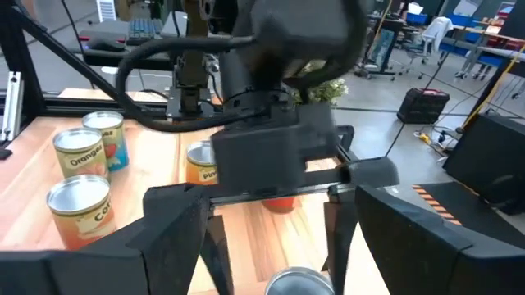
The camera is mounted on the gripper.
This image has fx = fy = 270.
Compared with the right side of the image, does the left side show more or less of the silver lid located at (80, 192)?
more
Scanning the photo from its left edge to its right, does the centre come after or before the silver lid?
after
